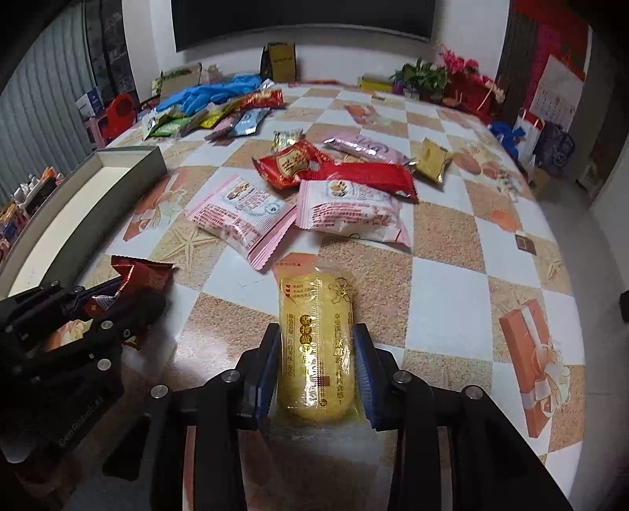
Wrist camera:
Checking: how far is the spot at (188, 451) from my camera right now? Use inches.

3.3 inches

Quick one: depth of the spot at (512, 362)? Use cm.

10.9 centimeters

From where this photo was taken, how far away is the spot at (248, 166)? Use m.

0.215 meters

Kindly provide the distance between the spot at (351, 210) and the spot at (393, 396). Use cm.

11.0 centimeters

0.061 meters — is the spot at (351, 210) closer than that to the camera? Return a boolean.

false

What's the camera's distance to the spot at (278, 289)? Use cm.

12.7 centimeters

